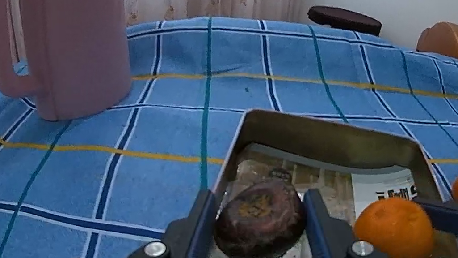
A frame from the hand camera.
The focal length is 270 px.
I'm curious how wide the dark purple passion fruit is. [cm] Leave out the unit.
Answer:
3.9
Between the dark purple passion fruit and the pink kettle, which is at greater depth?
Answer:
pink kettle
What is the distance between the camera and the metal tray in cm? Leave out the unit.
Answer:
21.7
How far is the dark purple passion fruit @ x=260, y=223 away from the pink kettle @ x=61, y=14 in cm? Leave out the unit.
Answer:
25.9
